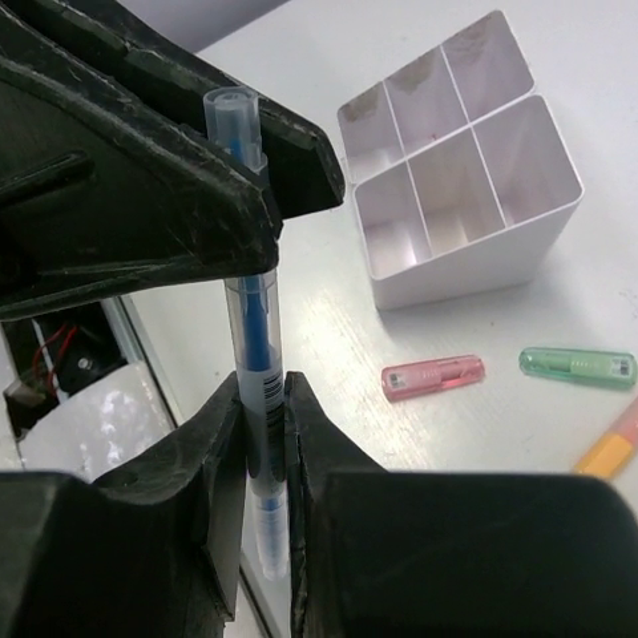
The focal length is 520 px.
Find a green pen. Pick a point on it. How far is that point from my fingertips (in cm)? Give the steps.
Where the fingertips would meet: pixel (267, 382), depth ≈ 14.9 cm
Green pen: pixel (578, 366), depth ≈ 41.4 cm
Forward = object depth − fingertip depth = 41.4 − 14.9 = 26.5 cm
Right of the fingertips ≈ 23.8 cm
Down from the fingertips ≈ 2.2 cm
Distance = √(forward² + right² + down²) = √(26.5² + 23.8² + 2.2²) = 35.7 cm
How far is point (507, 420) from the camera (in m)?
0.419
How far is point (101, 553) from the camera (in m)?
0.034
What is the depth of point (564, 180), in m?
0.360
